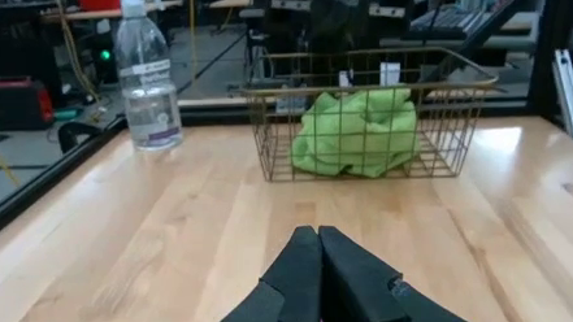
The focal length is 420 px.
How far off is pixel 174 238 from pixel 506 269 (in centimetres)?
31.5

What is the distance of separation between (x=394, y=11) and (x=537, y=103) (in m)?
0.339

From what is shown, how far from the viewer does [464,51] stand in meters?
0.699

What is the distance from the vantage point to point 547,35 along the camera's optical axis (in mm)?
683

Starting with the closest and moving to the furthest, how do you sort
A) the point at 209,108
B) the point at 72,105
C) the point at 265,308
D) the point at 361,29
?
the point at 265,308
the point at 361,29
the point at 209,108
the point at 72,105

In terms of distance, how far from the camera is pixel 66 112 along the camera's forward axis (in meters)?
4.011

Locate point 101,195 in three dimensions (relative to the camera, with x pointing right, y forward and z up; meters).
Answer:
(-0.237, 0.533, -0.044)

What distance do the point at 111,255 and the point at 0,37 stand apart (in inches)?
171.72

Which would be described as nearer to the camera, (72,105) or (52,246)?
(52,246)

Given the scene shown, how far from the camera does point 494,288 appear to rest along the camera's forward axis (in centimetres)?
34.0

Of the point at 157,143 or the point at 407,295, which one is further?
the point at 157,143

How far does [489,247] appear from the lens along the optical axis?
0.391 metres

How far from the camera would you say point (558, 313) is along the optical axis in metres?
0.311

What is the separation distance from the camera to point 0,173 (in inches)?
113.59

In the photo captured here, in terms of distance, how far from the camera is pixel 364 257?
0.279 ft

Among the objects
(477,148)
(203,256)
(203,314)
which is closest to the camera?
(203,314)

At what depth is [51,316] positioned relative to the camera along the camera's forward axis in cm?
33.1

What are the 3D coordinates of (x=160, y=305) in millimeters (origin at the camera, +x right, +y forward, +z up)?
(-104, 340, -120)

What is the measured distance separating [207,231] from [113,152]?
310 millimetres

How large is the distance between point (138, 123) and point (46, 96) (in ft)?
11.766

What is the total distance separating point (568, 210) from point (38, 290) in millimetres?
528

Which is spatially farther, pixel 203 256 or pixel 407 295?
pixel 203 256

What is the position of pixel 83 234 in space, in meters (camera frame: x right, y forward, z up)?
(-0.220, 0.448, -0.080)
